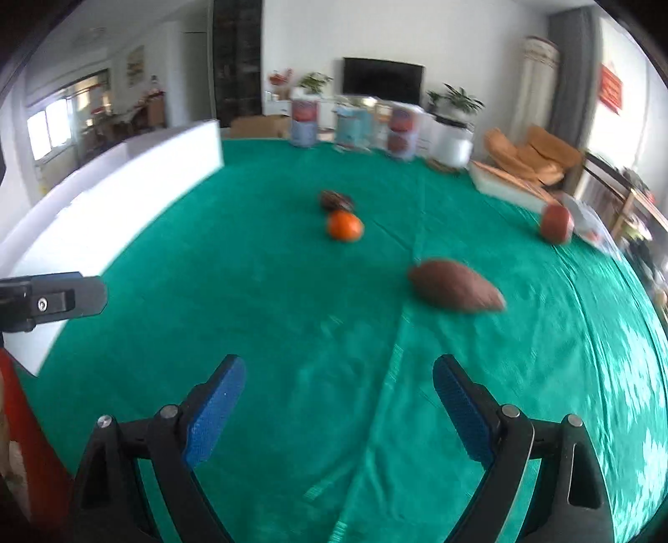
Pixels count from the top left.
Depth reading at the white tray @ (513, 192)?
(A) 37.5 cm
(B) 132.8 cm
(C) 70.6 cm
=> A
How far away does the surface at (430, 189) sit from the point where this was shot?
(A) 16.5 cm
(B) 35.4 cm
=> B
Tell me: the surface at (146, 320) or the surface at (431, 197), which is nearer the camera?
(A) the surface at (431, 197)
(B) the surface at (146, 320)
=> B
